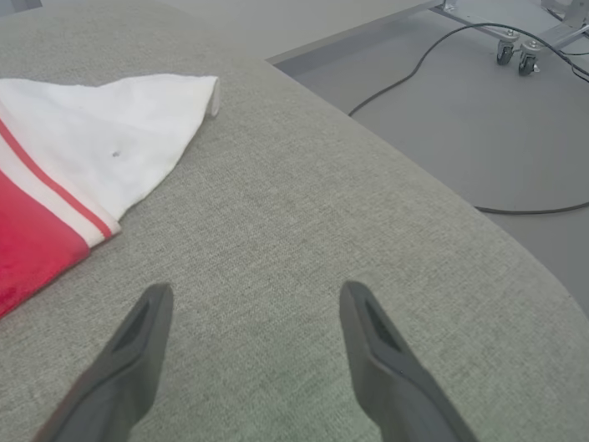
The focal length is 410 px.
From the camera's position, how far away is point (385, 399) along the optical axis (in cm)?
7.8

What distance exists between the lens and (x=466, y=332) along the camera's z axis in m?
0.168

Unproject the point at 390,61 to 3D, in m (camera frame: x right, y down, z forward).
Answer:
(0.239, -0.402, 1.072)

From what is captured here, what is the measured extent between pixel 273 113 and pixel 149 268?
128 mm

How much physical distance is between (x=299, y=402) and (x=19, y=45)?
31.3cm

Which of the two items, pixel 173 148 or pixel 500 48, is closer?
pixel 173 148

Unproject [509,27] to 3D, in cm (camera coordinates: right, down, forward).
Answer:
(53.8, -48.9, 109.3)

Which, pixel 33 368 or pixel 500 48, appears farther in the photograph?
pixel 500 48

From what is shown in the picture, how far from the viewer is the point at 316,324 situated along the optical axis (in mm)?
158

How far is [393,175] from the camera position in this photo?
0.736ft

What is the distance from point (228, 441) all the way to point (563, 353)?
0.132 meters

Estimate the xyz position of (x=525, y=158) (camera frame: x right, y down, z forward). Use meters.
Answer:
(0.459, -0.125, 0.876)

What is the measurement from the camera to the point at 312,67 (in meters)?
1.050

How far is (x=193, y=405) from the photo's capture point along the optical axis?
0.440 ft

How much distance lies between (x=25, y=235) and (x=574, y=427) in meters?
0.214

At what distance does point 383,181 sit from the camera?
0.219 meters

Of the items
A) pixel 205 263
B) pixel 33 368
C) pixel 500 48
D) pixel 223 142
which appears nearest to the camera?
pixel 33 368

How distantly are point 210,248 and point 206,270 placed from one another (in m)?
0.011

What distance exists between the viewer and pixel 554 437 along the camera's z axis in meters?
0.148

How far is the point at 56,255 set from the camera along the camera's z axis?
15.1 centimetres

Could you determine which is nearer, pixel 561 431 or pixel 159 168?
pixel 561 431

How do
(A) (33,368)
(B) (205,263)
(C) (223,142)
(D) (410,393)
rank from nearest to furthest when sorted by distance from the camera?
(D) (410,393)
(A) (33,368)
(B) (205,263)
(C) (223,142)

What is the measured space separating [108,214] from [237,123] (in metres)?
0.096
